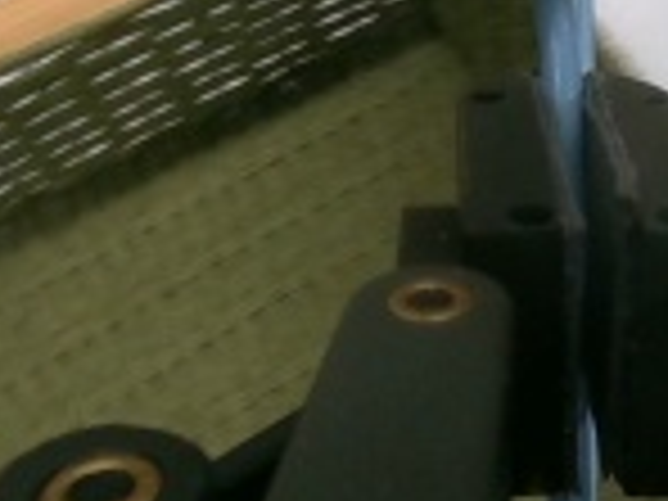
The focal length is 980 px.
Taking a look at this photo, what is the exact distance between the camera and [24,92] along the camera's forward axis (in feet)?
1.169

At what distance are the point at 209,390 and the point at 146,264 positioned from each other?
56 millimetres

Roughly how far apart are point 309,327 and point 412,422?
0.919 feet

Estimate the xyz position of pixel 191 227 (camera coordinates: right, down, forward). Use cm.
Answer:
(-5.0, -0.8, 37.3)

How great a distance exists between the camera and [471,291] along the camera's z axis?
0.081m

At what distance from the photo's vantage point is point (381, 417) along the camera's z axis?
0.068 m

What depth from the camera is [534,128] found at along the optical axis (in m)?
0.104

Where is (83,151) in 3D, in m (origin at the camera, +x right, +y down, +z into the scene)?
(-0.090, -0.037, 0.383)

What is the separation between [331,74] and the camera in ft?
1.288

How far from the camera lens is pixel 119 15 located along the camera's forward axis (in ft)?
1.143

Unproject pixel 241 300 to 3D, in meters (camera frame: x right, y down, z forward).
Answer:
(-0.031, 0.017, 0.356)

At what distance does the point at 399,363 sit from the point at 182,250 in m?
0.301

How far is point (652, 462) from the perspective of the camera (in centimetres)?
8.9

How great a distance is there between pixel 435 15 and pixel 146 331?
0.163 meters

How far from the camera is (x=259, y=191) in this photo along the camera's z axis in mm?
374

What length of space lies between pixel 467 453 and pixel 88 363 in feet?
1.005

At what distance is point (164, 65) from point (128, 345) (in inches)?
3.98

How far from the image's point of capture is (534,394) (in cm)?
9.0
